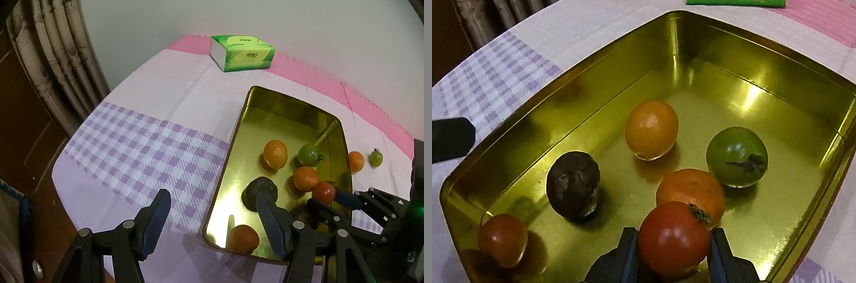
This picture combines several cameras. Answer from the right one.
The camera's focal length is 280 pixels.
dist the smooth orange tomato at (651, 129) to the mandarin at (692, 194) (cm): 5
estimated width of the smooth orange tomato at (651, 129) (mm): 33
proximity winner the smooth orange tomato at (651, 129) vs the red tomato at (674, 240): red tomato
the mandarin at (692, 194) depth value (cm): 14
